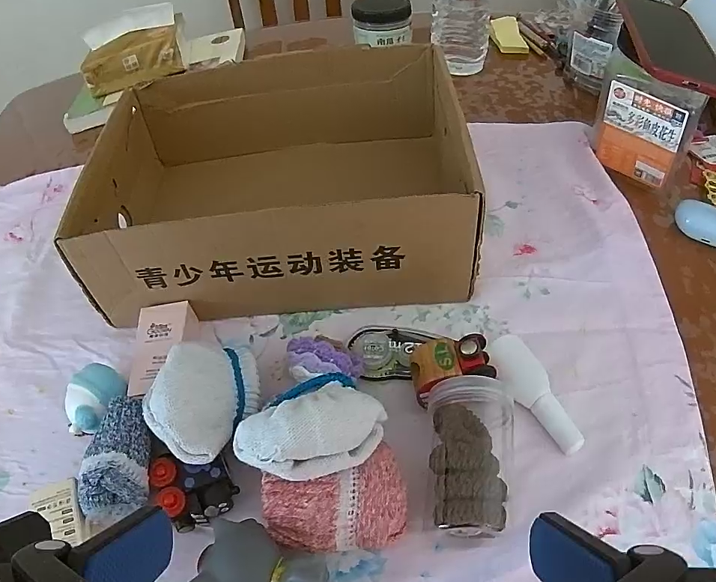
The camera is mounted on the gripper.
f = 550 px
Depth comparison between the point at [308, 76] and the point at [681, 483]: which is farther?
the point at [308, 76]

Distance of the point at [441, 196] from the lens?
roughly 0.332m

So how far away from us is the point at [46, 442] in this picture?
roughly 0.366m

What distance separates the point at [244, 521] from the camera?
roughly 0.293m

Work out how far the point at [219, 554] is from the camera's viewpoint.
roughly 0.272m

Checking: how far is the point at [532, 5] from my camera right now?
roughly 1.330m

